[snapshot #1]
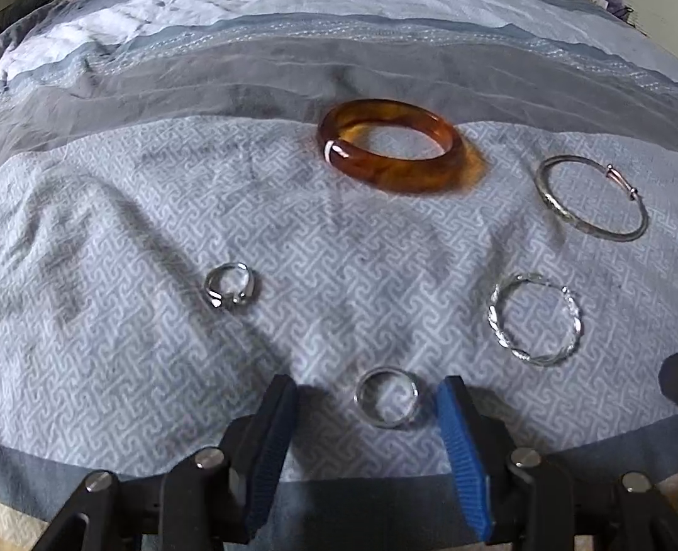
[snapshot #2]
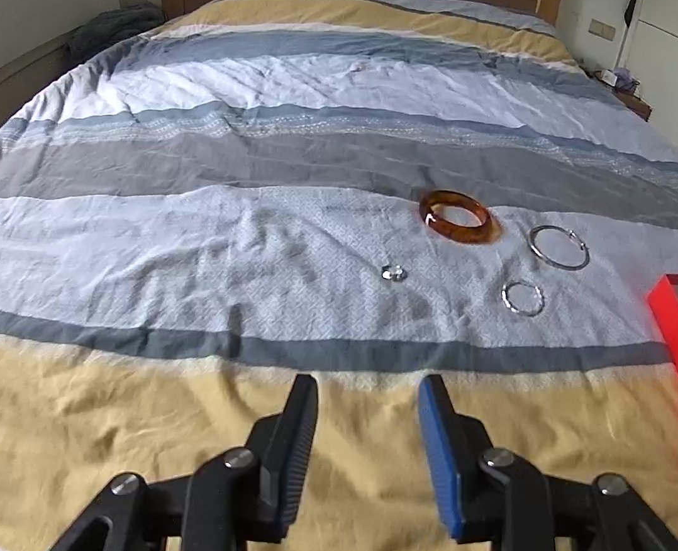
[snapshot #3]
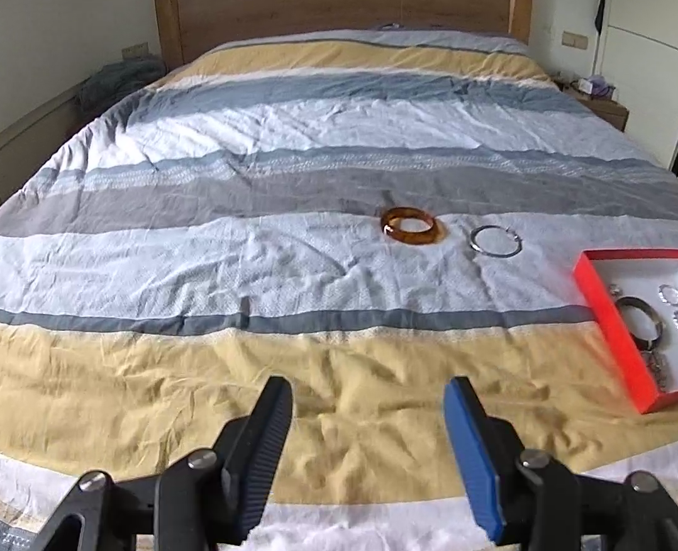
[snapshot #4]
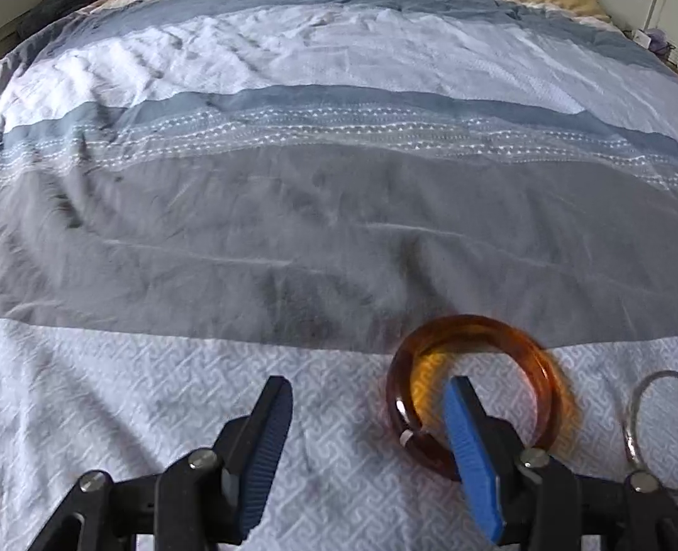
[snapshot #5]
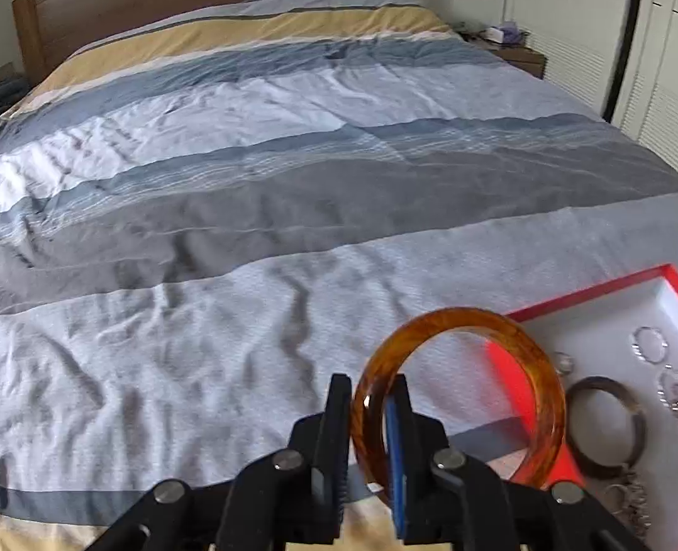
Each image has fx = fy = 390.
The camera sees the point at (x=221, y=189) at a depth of 42cm.
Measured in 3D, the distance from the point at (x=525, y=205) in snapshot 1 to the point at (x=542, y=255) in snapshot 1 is 3cm.
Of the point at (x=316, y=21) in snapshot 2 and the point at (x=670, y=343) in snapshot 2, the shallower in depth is the point at (x=670, y=343) in snapshot 2.
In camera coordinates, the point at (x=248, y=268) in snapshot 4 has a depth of 18cm.
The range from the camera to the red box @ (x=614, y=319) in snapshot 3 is 32cm.
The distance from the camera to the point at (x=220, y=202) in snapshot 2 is 37cm.
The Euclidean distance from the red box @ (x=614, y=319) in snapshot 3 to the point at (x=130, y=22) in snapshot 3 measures 227cm.
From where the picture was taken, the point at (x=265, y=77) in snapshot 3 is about 121cm away.
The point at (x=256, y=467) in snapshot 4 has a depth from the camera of 8cm.
